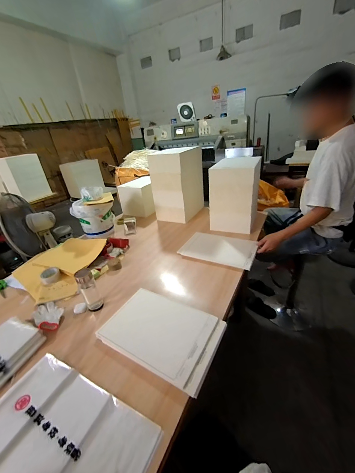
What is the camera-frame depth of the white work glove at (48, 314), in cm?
90.5
